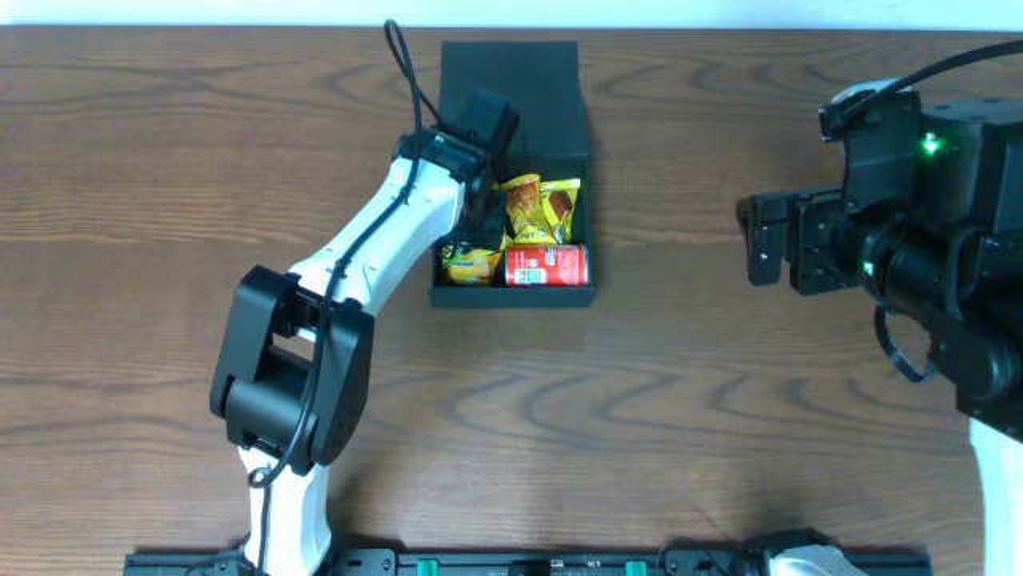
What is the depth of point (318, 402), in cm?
48.9
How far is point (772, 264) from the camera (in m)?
0.508
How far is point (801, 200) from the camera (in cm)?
46.9
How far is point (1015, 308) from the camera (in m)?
0.320
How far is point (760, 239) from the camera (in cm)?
49.2
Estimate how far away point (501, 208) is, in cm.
81.7
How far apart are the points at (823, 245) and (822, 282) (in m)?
0.026
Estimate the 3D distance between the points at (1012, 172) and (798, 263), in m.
0.155
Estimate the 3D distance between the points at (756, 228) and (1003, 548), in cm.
22.6
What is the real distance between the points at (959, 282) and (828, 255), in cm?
10.8
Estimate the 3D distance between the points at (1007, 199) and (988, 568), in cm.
19.3
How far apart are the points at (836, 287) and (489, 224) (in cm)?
41.1
